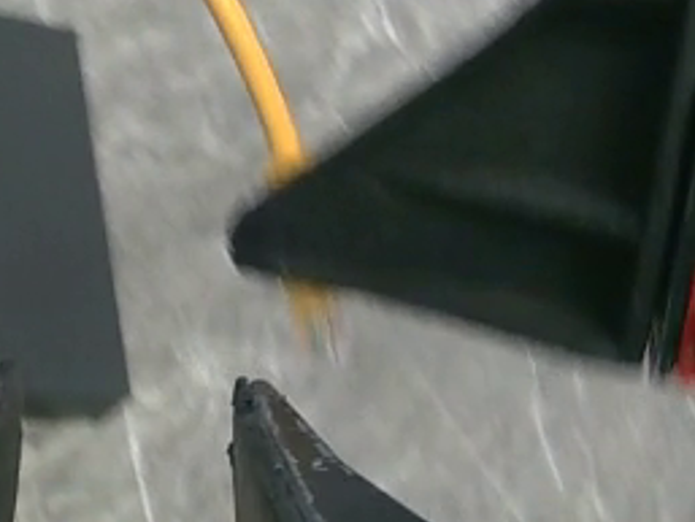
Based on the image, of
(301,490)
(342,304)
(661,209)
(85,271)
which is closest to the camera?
(301,490)

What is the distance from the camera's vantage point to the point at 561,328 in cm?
19.3

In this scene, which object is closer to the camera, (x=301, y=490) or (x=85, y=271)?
(x=301, y=490)

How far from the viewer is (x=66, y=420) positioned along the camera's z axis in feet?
1.181

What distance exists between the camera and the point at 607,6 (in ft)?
0.593

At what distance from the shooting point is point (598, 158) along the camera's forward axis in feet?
0.621

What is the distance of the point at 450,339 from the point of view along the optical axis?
505mm

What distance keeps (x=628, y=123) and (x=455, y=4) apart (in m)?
0.482

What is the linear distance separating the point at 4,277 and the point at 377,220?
0.598 ft

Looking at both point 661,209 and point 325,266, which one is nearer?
point 661,209

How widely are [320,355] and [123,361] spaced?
113 millimetres

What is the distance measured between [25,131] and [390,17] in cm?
28.1

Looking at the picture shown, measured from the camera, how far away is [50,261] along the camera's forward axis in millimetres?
355

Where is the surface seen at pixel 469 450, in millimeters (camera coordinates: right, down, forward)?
(51, 83, 479)

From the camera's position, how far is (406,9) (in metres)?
0.615

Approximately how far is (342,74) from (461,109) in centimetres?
36.1

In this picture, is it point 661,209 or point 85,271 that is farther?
point 85,271

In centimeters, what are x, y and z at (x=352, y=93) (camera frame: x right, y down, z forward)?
(0.1, -8.5, 54.8)

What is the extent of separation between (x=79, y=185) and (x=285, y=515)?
0.997 feet

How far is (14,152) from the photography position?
36.6 cm

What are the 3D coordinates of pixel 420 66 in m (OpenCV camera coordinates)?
(0.038, -0.107, 0.596)

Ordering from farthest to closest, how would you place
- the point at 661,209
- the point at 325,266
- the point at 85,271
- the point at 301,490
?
the point at 85,271 > the point at 325,266 > the point at 661,209 > the point at 301,490

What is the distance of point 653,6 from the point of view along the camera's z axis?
0.178m
